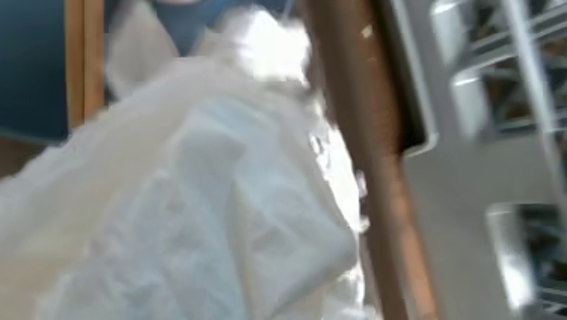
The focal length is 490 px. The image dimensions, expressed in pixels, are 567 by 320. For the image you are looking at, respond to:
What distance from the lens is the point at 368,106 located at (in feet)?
0.98

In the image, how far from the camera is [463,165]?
0.27 meters

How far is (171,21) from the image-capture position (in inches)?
9.94

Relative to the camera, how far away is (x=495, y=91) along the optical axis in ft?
0.81

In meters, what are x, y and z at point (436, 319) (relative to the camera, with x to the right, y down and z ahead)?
(0.096, 0.100, 0.312)

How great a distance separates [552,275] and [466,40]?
125mm

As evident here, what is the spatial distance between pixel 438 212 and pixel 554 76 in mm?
143

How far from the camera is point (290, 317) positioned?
0.243 feet

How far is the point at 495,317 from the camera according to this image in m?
0.27

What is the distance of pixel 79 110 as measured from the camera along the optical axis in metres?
0.18

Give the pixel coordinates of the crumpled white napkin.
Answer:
(147, 221)

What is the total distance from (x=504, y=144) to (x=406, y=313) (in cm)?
11.3

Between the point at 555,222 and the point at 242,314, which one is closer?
the point at 242,314

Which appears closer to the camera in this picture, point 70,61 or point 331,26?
point 70,61

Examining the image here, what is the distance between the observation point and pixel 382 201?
0.29 m

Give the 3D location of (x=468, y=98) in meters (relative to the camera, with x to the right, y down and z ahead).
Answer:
(0.095, -0.032, 0.259)

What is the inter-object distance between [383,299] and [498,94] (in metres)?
0.13

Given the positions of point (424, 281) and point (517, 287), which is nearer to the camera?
point (517, 287)
